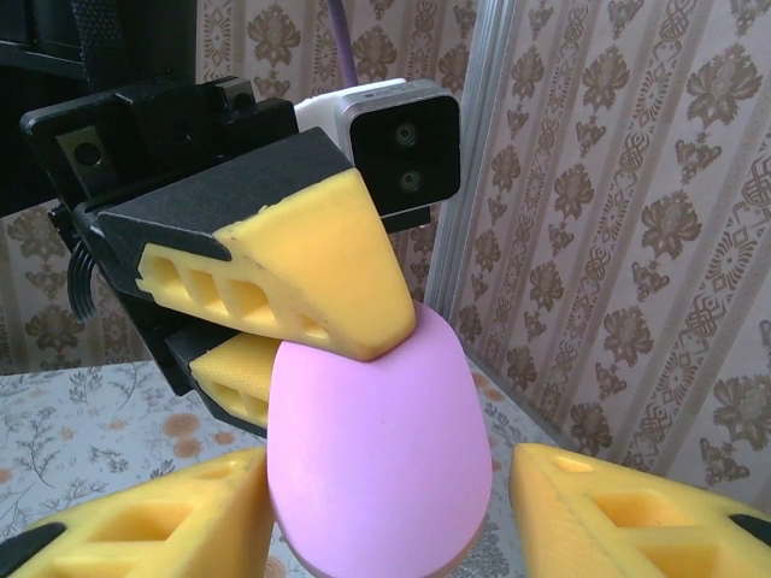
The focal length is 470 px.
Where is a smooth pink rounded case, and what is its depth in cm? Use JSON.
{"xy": [381, 466], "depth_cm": 7.9}
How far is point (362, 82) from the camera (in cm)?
67.8
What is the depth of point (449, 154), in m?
0.174
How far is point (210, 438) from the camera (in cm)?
52.2
